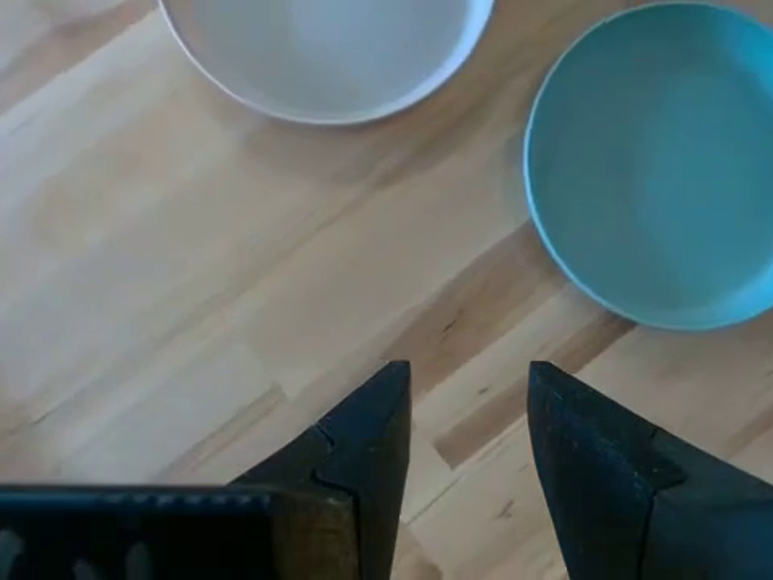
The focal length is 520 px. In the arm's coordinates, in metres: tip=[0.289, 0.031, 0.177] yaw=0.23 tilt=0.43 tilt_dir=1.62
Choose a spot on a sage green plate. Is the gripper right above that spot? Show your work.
Sage green plate: pixel (683, 161)
Spot straight below the gripper: (422, 351)
Gap right in the picture ≈ 0.157 m
Gap up in the picture ≈ 0.111 m
Picture right, in the arm's axes = (cos(yaw), sin(yaw)) = (cos(0.23), sin(0.23)) = (0.974, 0.228)
Picture up, in the arm's axes = (-sin(yaw), cos(yaw)) = (-0.228, 0.974)
Move = gap right × picture right + gap up × picture up = 0.157 × (0.974, 0.228) + 0.111 × (-0.228, 0.974) = (0.128, 0.144) m
Target = tip + move = (0.289, 0.031) + (0.128, 0.144) = (0.417, 0.175) m
Length of the move = √(0.128² + 0.144²) = 0.193 m
Lined up (within 0.02 m)? 0.193 ≥ 0.02, so no
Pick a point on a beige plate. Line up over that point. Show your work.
Beige plate: pixel (326, 47)
Spot straight below the gripper: (422, 351)
Gap right in the picture ≈ -0.055 m
Gap up in the picture ≈ 0.174 m
Picture right, in the arm's axes = (cos(yaw), sin(yaw)) = (cos(0.23), sin(0.23)) = (0.974, 0.228)
Picture up, in the arm's axes = (-sin(yaw), cos(yaw)) = (-0.228, 0.974)
Move = gap right × picture right + gap up × picture up = -0.055 × (0.974, 0.228) + 0.174 × (-0.228, 0.974) = (-0.093, 0.157) m
Target = tip + move = (0.289, 0.031) + (-0.093, 0.157) = (0.196, 0.188) m
Length of the move = √((-0.093)² + 0.157²) = 0.182 m
Lined up already (within 0.02 m)? 0.182 ≥ 0.02, so no
